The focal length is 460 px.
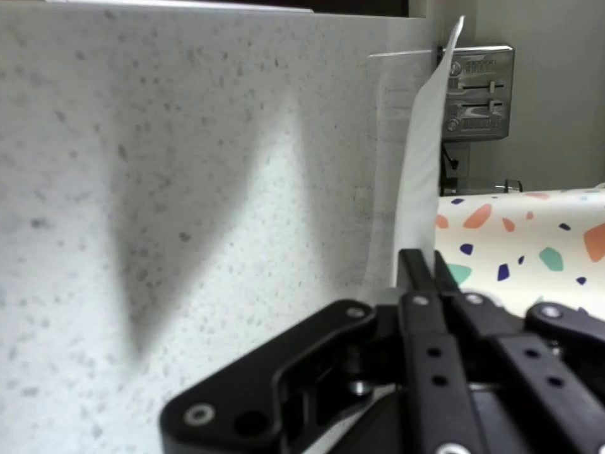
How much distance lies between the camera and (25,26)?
81mm

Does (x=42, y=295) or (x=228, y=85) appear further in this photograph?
(x=228, y=85)

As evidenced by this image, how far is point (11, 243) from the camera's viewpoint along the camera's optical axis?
0.263 feet

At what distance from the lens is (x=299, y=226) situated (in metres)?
0.212

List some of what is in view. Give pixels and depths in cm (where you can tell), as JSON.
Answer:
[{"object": "cup", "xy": [545, 245]}, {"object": "sheet", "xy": [422, 164], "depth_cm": 17.3}]

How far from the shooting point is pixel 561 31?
1252 millimetres

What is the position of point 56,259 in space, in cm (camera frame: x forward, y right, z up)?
(8.9, -4.5, -0.6)

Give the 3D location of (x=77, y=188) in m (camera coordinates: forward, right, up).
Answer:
(0.093, -0.043, 0.007)

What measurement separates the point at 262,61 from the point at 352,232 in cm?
16.5

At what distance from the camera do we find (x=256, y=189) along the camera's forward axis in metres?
0.168

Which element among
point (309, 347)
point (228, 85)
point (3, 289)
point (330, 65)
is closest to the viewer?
point (3, 289)

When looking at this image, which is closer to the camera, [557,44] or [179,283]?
[179,283]

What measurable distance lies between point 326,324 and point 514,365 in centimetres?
4.4

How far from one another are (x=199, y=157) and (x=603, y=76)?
149.6 cm

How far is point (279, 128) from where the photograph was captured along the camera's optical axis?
188mm

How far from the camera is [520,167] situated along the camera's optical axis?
1.433 metres

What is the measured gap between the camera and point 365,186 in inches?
13.64

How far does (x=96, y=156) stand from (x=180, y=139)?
3.0cm
